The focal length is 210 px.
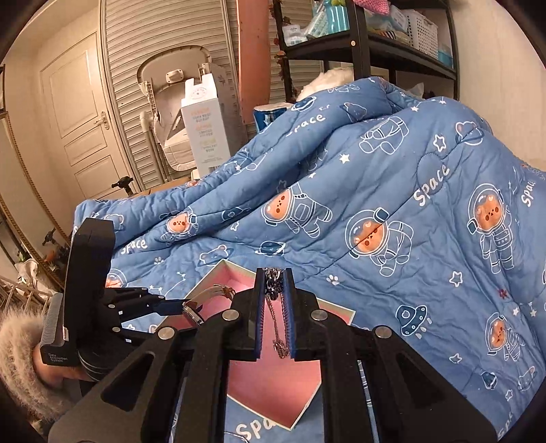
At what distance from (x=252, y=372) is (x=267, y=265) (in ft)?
0.573

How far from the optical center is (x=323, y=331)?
2.67 inches

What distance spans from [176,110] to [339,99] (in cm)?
119.6

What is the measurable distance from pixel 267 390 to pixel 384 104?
56.1 centimetres

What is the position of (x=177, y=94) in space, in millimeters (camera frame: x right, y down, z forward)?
(-608, -806, 1074)

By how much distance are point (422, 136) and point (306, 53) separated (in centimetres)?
64.2

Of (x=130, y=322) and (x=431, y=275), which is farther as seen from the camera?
(x=130, y=322)

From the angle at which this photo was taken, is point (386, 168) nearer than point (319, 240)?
Yes

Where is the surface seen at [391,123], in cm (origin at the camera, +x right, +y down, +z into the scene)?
(16.5, -13.4, 23.6)

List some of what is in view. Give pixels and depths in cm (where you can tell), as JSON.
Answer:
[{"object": "silver chain", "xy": [278, 327]}, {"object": "watch", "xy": [195, 312], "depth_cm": 18.2}, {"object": "white carton", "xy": [205, 126], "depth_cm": 53.3}, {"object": "black shelf", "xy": [362, 37]}]

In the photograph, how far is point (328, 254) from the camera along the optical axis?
310 millimetres

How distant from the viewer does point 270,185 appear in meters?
0.377

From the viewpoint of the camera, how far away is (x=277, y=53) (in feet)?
2.247

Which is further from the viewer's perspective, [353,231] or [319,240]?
[319,240]

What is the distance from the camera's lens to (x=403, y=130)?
0.228 meters

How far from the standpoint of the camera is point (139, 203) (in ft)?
1.204

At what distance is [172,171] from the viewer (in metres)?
1.231

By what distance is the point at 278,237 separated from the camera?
1.134 ft
